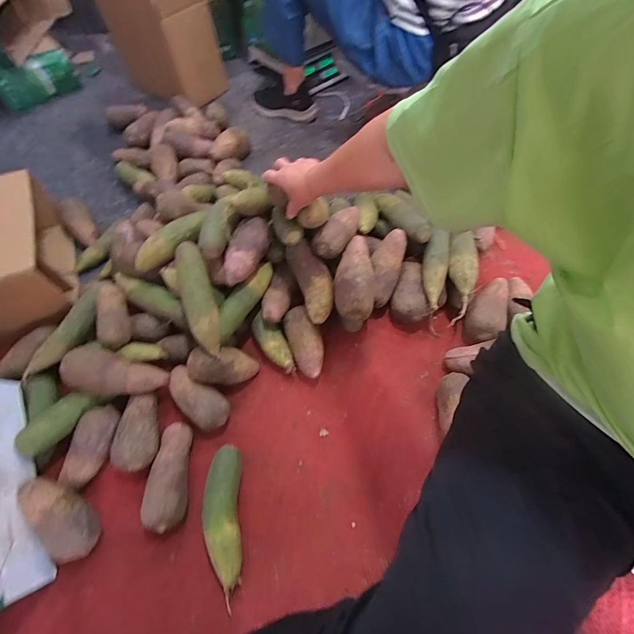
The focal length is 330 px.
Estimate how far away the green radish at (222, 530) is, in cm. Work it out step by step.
Opposite edges: (227, 444), (228, 614)
Actual size ≈ 28.0 cm
Size in pixels = √((228 - 227)² + (614 - 444)²) = 170 px
Distance = focal length · actual size / size in pixels = 330 · 28.0 / 170 = 54.4 cm
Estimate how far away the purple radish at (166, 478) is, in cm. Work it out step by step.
Opposite edges: (181, 422), (159, 534)
Actual size ≈ 20.1 cm
Size in pixels = √((181 - 159)² + (534 - 422)²) = 114 px
Distance = focal length · actual size / size in pixels = 330 · 20.1 / 114 = 58.2 cm
